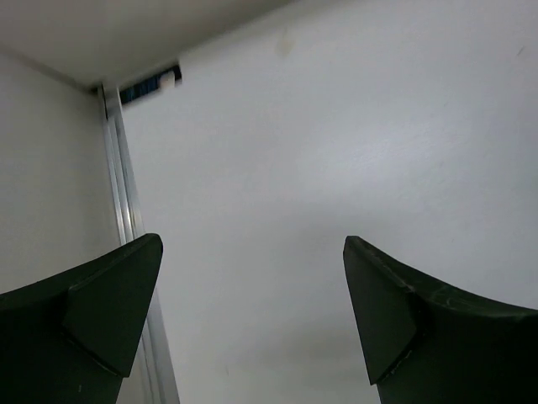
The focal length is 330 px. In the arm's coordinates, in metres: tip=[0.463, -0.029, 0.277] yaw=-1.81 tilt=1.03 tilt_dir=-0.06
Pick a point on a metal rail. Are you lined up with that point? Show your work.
Metal rail: pixel (127, 219)
Where the gripper would land if it went straight down: (321, 243)
Error right in the image ≈ -0.314 m
Error up in the image ≈ 0.039 m
Image right, in the arm's axes = (cos(yaw), sin(yaw)) = (cos(-1.81), sin(-1.81)) = (-0.237, -0.972)
Image up, in the arm's axes = (-sin(yaw), cos(yaw)) = (0.972, -0.237)
Move = error right × image right + error up × image up = -0.314 × (-0.237, -0.972) + 0.039 × (0.972, -0.237) = (0.112, 0.296) m
New position = tip + move = (0.463, -0.029) + (0.112, 0.296) = (0.575, 0.267) m
Distance to move = √(0.112² + 0.296²) = 0.316 m
Lined up (within 0.02 m)? 0.316 ≥ 0.02, so no
